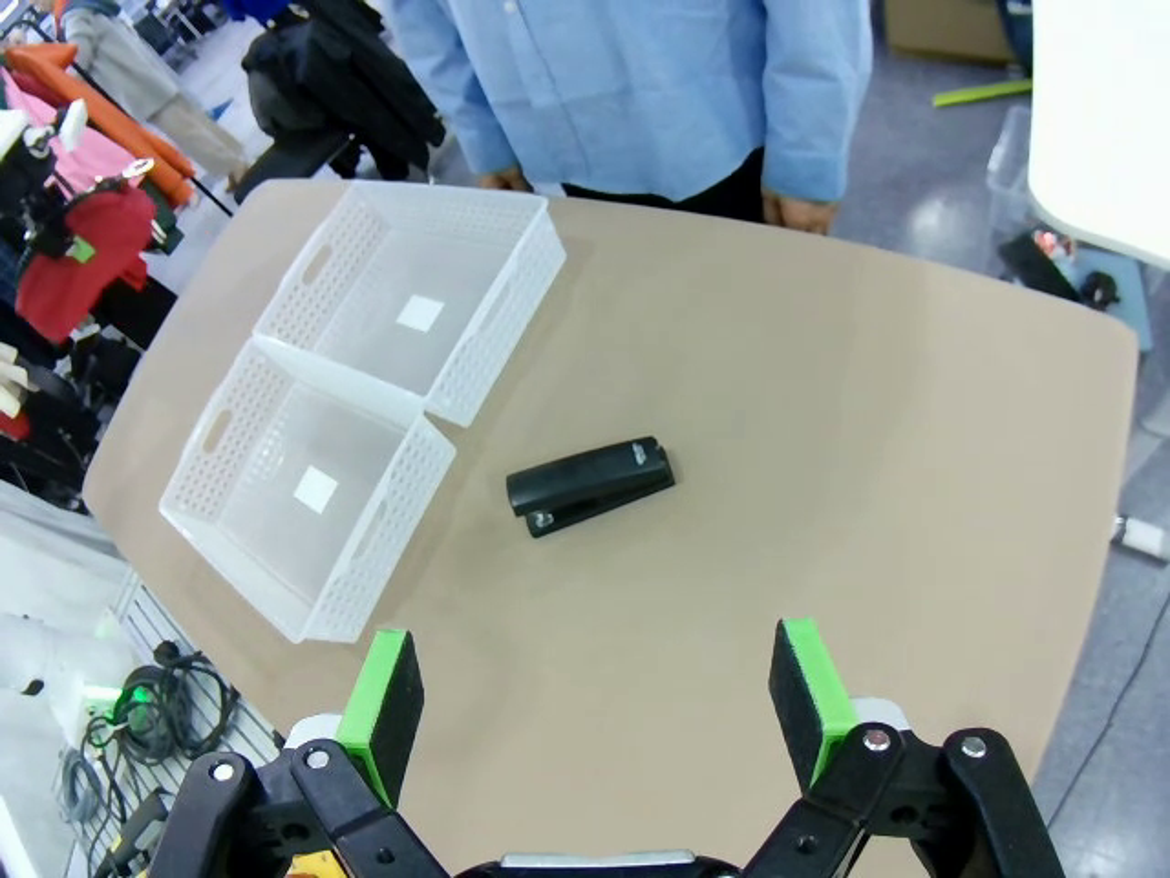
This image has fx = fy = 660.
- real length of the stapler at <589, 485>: 115 millimeters.
